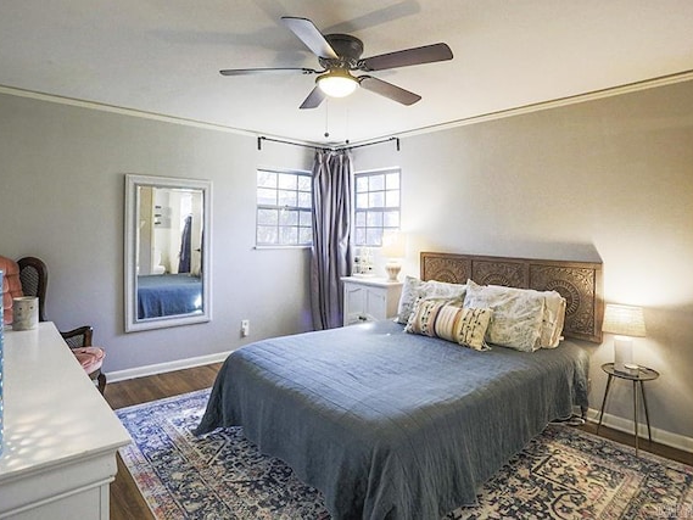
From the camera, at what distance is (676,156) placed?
9.15 feet

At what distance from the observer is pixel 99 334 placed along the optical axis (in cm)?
382

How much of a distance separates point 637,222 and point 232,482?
125 inches

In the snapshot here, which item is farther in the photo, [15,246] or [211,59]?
[15,246]

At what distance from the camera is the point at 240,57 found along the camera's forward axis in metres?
2.65

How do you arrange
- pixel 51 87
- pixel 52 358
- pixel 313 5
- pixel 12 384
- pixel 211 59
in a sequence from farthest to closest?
pixel 51 87 → pixel 211 59 → pixel 313 5 → pixel 52 358 → pixel 12 384

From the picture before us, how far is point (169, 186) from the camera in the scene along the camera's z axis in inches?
162

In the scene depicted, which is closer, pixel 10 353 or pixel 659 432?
pixel 10 353

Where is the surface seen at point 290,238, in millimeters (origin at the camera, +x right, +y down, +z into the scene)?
(-682, -268, 5117)

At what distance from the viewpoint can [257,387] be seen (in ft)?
8.04

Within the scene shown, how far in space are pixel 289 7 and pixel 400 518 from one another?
93.0 inches

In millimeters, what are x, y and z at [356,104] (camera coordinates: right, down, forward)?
(85, -1335, 3575)

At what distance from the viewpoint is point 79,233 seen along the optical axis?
366 centimetres

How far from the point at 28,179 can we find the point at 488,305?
12.4ft

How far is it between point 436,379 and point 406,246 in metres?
2.39

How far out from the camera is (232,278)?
4603 millimetres

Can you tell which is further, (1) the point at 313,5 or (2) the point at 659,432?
(2) the point at 659,432

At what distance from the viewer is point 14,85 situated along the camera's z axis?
324cm

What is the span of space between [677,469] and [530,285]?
1.51 meters

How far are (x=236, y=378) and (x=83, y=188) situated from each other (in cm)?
231

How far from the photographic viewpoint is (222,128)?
14.4 ft

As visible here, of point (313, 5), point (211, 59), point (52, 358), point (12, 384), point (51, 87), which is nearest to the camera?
point (12, 384)

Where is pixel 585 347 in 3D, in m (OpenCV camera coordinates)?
(1.85, 0.68, 3.21)
